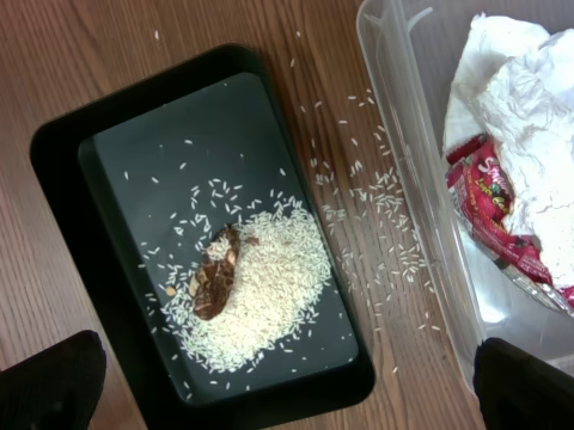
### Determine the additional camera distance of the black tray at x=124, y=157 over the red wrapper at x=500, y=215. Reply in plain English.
About 4.6 centimeters.

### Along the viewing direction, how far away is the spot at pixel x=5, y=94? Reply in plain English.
Estimated at 32.3 centimeters.

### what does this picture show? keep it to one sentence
a wooden table seen from above, with a black tray holding white rice-like grains and a brown scrap, next to a clear plastic bin with some trash in it.

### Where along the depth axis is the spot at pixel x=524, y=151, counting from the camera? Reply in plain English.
It's 24.3 centimeters away.

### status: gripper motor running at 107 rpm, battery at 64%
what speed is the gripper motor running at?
the gripper motor is running at 107 rpm.

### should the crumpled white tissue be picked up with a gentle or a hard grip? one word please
gentle

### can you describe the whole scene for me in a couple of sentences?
a black tray sits on a brown wooden surface with a pile of white grains and a brown chunk in it, and more grains are scattered on the wood to its right. a clear plastic bin on the right holds crumpled white tissue and a red wrapper. two dark gripper tips poke in at the lower left and right edges.

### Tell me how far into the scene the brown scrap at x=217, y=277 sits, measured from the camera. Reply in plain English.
Somewhere near 29.6 centimeters.

